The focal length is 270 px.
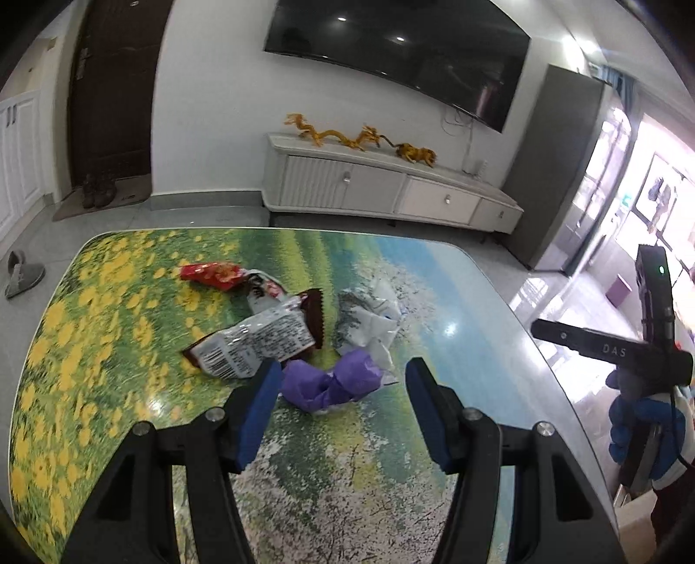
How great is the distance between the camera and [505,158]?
64.37 inches

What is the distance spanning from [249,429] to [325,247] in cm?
26.9

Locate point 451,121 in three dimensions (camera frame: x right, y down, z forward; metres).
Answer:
(0.665, -1.064, 1.310)

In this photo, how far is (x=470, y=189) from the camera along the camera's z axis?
54.28 inches

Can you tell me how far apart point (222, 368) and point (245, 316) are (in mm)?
65

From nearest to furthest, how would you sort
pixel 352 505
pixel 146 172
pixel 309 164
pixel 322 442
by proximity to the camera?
pixel 352 505 < pixel 322 442 < pixel 309 164 < pixel 146 172

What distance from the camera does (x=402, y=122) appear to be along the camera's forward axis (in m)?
1.240

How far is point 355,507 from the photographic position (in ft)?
0.413

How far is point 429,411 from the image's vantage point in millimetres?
82

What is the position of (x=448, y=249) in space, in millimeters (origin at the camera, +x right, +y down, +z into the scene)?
(171, -71, 410)

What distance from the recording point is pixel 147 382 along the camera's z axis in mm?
148

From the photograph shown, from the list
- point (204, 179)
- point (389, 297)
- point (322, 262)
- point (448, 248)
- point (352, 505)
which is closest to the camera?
point (352, 505)

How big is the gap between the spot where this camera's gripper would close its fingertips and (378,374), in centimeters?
5.1

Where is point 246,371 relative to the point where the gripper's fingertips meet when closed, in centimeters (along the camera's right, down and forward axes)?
(-6.6, 1.8, 3.7)

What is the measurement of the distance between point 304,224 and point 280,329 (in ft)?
3.871

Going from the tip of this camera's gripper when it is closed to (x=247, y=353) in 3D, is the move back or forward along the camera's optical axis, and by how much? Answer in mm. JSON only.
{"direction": "forward", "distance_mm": 35}

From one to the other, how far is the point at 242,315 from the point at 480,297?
29.8 cm

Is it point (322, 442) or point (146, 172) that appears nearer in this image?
point (322, 442)

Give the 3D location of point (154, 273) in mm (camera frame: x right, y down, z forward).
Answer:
(-193, -19, 222)

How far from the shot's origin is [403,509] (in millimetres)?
129

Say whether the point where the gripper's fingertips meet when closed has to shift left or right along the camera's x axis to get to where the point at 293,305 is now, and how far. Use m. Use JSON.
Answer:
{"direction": "left", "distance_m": 0.036}

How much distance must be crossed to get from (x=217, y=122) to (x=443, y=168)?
1.320 meters

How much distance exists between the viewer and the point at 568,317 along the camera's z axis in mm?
1419

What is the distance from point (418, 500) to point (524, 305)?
1573mm

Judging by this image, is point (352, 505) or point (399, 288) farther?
point (399, 288)

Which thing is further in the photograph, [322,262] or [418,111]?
[418,111]

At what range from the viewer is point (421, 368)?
0.327 ft
